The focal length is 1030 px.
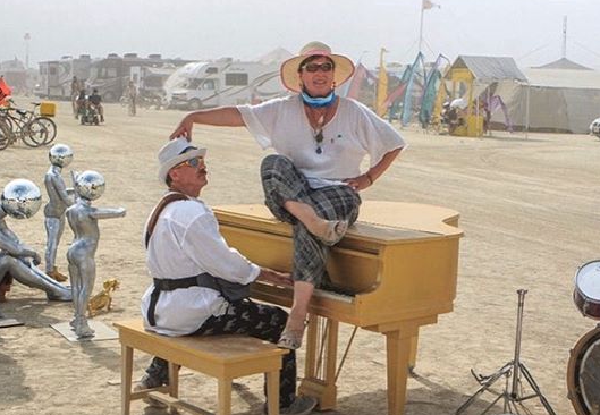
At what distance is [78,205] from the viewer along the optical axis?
673cm

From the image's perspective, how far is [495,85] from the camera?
3623 cm

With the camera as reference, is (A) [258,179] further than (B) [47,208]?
Yes

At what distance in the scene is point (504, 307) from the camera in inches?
317

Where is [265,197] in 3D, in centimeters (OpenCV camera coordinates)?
(-17, -5, 503)

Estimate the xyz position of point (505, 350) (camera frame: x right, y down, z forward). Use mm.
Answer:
(1345, 940, 6771)

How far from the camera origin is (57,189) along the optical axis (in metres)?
7.92

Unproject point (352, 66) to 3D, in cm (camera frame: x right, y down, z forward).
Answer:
(27, -72, 528)

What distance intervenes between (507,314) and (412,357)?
1819mm

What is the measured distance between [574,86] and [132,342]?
35.5 meters

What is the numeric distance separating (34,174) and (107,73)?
148 ft

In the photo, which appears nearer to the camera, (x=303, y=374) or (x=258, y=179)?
(x=303, y=374)

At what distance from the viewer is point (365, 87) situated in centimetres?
4645

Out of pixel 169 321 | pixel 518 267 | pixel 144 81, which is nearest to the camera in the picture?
pixel 169 321

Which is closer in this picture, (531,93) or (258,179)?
(258,179)

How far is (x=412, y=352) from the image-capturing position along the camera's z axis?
6.20 metres

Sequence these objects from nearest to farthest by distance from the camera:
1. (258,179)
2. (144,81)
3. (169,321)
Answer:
1. (169,321)
2. (258,179)
3. (144,81)

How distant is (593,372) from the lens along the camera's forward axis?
16.4ft

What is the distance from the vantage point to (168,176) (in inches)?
192

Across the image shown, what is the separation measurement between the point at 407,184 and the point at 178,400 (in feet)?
40.6

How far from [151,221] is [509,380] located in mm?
2530

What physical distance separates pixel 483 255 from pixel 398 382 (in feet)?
18.5

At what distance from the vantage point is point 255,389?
19.3 feet
